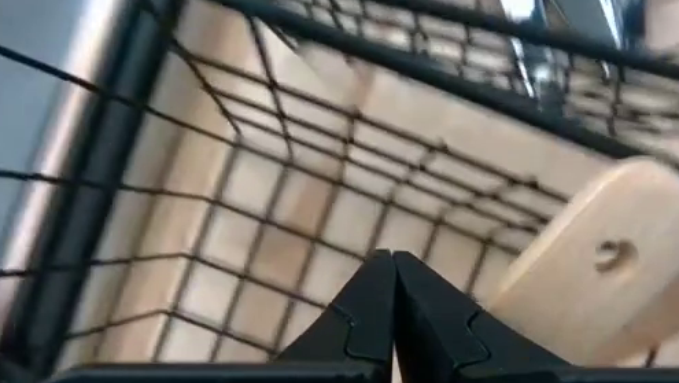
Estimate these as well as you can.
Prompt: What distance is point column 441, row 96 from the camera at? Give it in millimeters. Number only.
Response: 208

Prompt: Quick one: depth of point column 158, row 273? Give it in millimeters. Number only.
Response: 211

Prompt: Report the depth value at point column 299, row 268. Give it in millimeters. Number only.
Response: 209

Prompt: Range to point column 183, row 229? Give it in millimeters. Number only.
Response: 211

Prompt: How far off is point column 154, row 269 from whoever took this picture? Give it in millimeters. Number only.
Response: 211

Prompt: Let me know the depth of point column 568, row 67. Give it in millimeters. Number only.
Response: 202

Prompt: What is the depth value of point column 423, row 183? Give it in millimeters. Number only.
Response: 208

